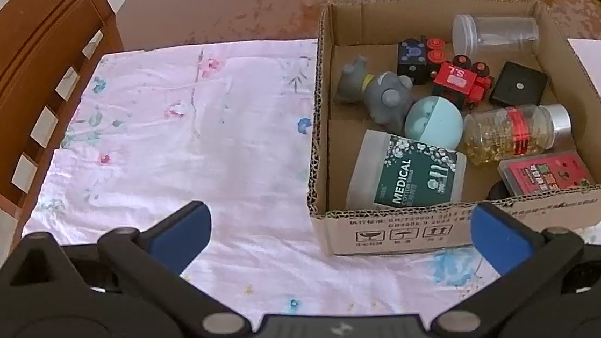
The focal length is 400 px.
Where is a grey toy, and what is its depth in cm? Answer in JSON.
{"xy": [386, 95], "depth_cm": 34.0}
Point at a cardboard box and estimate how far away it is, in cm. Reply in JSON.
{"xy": [371, 29], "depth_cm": 43.3}
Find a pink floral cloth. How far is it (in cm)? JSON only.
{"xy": [212, 124], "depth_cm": 39.3}
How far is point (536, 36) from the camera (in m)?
0.388
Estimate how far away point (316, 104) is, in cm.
31.6
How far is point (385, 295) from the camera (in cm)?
28.0
